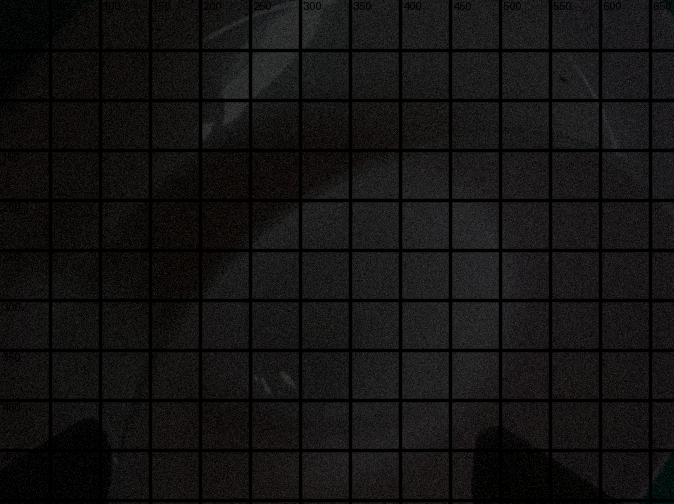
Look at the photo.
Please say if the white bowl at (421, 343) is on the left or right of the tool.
right
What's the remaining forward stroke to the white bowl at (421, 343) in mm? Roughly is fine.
approx. 54 mm
